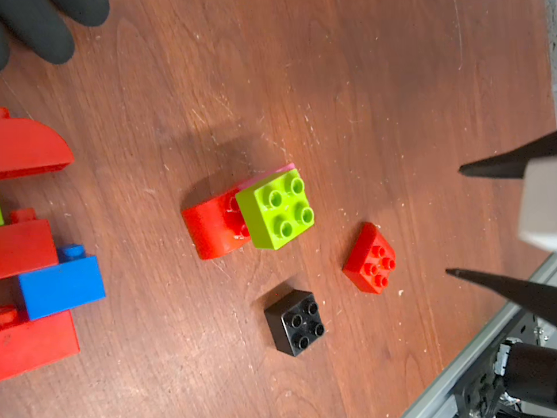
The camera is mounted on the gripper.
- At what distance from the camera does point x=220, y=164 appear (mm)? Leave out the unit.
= 251
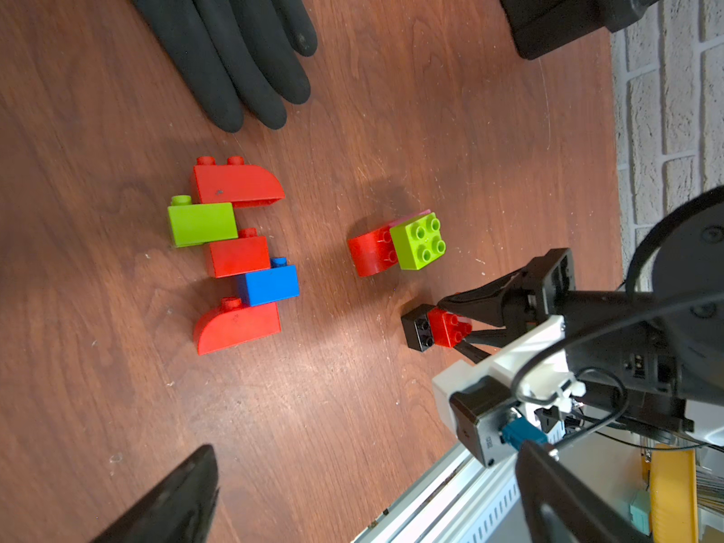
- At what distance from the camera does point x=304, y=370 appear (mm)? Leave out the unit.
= 239
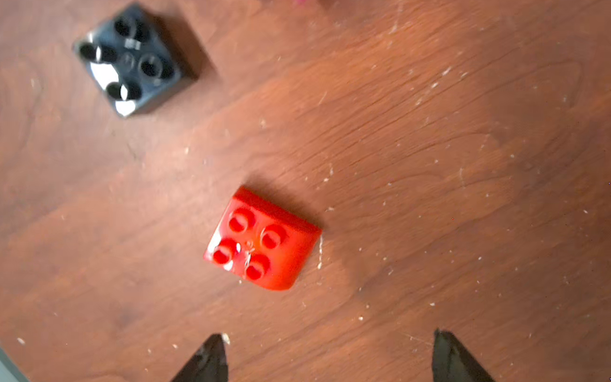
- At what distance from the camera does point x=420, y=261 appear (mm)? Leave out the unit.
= 175
